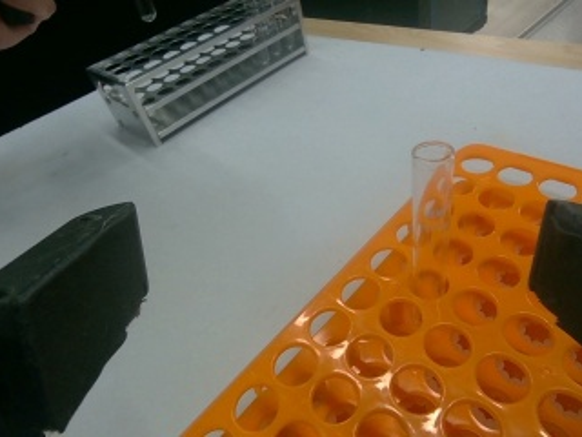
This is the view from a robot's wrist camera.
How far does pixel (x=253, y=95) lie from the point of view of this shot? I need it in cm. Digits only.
47.2
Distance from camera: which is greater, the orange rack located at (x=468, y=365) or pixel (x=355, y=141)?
pixel (x=355, y=141)
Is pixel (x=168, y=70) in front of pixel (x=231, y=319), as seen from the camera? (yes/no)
No.
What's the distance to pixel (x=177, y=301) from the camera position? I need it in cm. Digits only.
27.2
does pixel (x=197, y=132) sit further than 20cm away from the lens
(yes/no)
Yes.
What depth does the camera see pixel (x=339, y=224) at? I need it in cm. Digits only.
28.8
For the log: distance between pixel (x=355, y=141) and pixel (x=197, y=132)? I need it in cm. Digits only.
18.2
